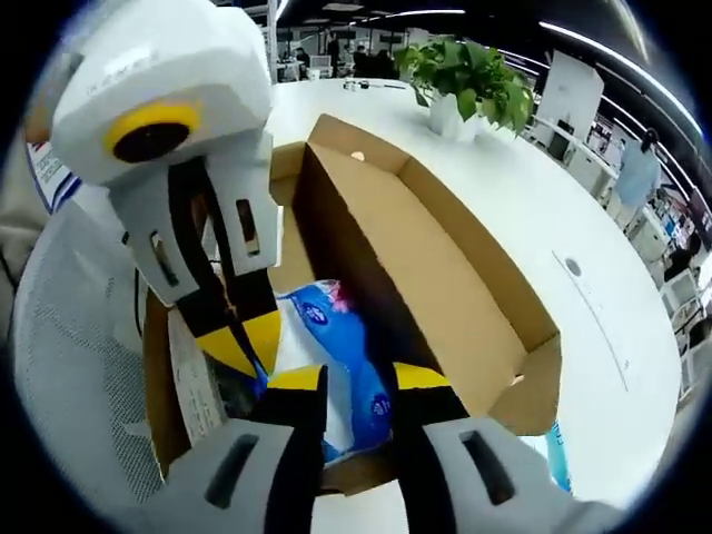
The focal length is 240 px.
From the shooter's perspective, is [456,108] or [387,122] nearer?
[456,108]

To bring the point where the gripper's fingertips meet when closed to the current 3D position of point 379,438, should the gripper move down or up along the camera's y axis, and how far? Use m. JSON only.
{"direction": "down", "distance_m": 0.044}

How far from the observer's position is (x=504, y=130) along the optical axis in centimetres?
72.2

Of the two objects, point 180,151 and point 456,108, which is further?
point 456,108

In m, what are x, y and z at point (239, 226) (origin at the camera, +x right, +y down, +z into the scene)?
(-0.052, -0.016, 0.094)

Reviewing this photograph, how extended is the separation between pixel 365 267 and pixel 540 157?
34.70 inches

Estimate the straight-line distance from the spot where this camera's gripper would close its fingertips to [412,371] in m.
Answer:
0.037

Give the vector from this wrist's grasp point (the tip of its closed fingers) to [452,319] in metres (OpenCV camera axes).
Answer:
(0.046, -0.021, 0.004)

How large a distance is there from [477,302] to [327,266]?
0.453 ft

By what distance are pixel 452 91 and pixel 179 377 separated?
63.7 centimetres

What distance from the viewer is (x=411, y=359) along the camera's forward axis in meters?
0.116

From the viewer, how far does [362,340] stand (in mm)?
144

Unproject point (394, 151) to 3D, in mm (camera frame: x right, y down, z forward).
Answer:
(51, -154, 298)

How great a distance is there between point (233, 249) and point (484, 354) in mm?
155

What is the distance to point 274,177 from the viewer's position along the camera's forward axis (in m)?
0.252

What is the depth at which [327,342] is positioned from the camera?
139 mm

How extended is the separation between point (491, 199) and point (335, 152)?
27.6 cm

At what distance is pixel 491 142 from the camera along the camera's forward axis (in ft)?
1.848

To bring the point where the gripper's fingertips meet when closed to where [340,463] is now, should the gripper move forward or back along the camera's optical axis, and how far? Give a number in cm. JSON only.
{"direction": "back", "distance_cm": 3.4}

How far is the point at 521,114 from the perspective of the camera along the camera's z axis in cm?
36.1

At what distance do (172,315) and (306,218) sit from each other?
7.24 inches

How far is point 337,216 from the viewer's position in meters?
0.183

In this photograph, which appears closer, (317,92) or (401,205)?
(401,205)

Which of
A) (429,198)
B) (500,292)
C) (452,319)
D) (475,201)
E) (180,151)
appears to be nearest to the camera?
(180,151)

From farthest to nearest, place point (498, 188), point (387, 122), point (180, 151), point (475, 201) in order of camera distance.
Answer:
point (387, 122)
point (498, 188)
point (475, 201)
point (180, 151)

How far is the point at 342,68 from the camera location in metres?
4.123

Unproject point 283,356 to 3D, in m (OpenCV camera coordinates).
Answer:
(-0.045, 0.057, 0.130)
